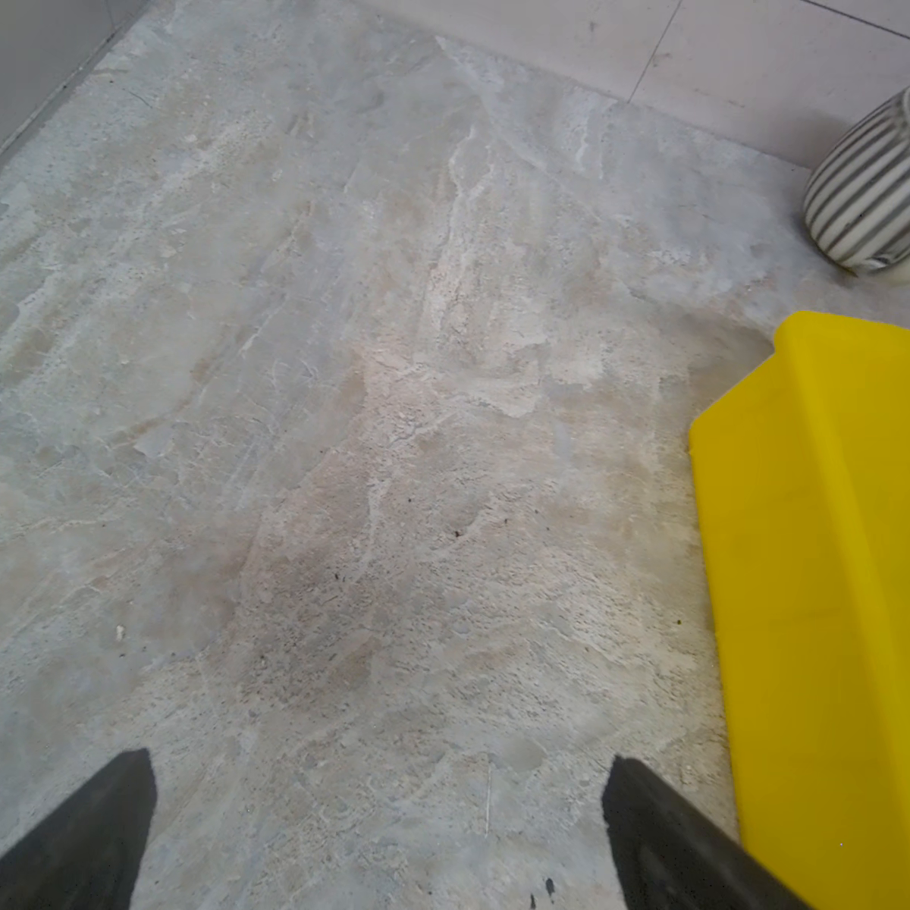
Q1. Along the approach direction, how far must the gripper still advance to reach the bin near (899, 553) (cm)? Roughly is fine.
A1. 15 centimeters.

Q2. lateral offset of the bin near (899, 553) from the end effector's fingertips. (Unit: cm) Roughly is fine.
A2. 26 centimeters right.

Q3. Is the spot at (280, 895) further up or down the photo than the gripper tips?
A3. Down.

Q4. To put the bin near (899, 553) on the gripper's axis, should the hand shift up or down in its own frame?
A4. Down.

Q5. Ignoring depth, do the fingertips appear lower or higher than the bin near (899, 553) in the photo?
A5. Lower.

